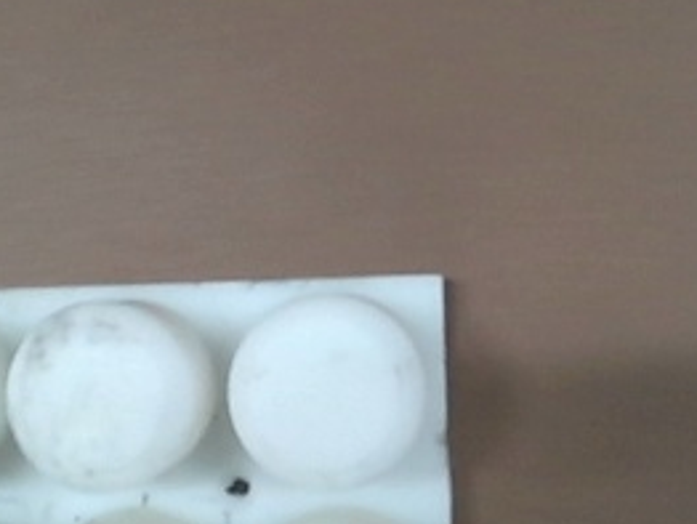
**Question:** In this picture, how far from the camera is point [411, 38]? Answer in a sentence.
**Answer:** Point [411, 38] sits 166 millimeters from the camera.

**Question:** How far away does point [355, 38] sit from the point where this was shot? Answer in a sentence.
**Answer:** Along the camera's viewing axis, point [355, 38] is 167 millimeters out.

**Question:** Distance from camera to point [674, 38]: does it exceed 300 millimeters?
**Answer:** No

